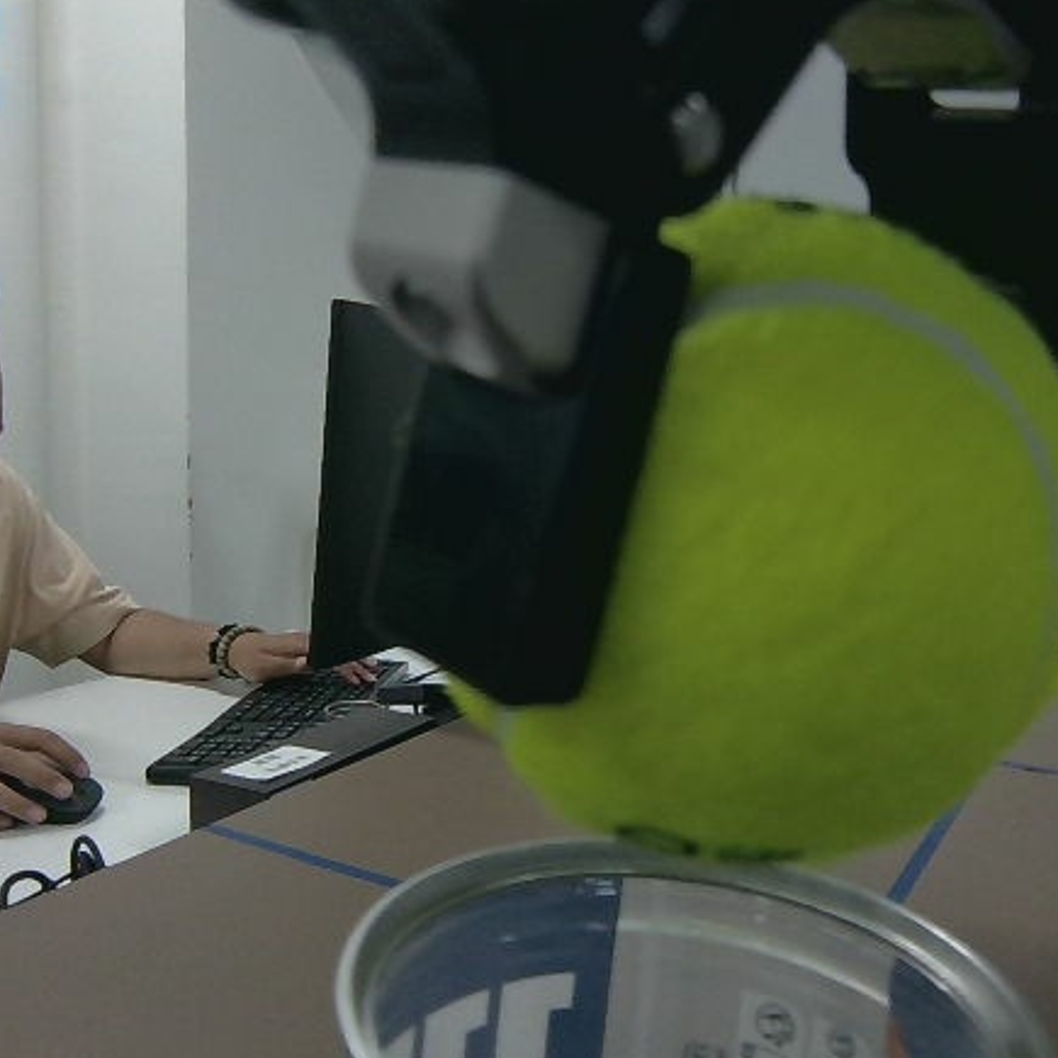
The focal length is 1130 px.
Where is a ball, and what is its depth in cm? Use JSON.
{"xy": [842, 616], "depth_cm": 9.1}
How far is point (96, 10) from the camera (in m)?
2.213
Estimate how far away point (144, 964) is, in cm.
53.5
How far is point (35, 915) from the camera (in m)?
0.582
